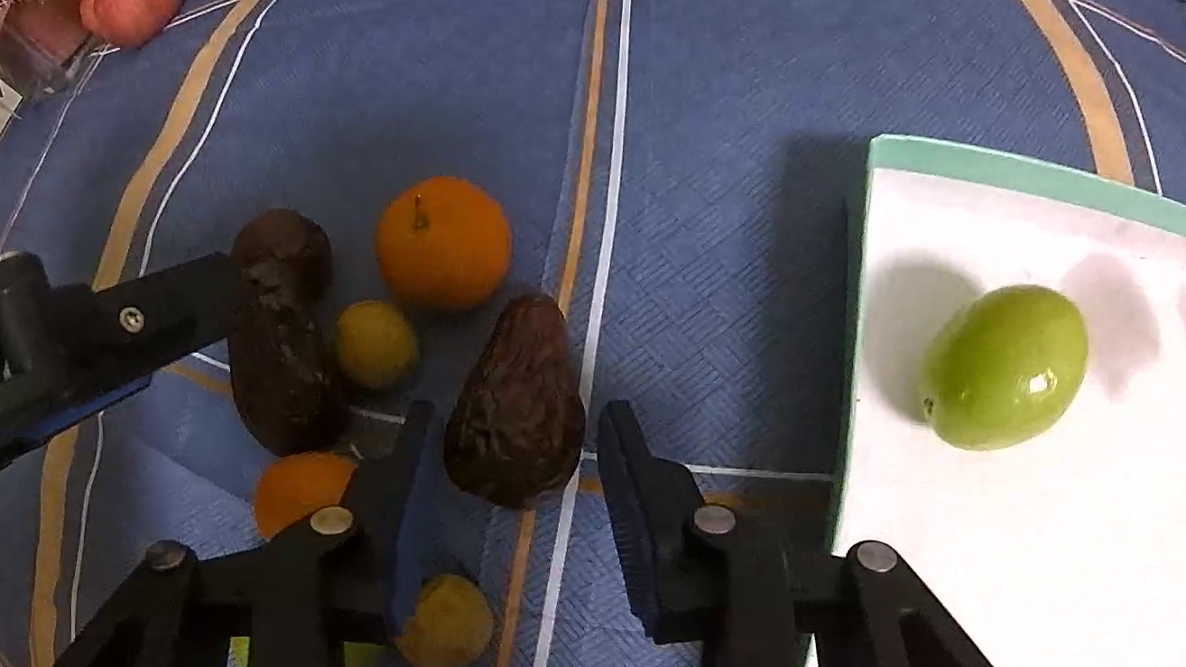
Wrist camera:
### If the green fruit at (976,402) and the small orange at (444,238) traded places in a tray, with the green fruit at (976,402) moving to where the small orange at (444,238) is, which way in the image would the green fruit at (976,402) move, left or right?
left

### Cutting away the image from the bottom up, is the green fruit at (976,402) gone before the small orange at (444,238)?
yes

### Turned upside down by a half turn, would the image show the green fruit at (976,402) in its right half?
no

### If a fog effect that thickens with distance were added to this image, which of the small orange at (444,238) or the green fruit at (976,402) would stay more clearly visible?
the green fruit

